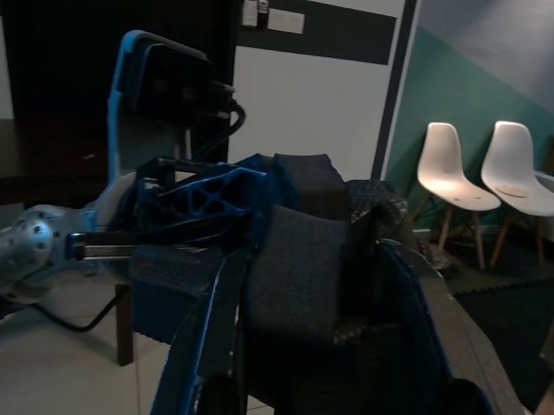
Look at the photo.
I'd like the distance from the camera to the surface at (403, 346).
84 mm
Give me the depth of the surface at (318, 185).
112 mm
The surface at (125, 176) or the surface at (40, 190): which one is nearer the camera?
the surface at (125, 176)
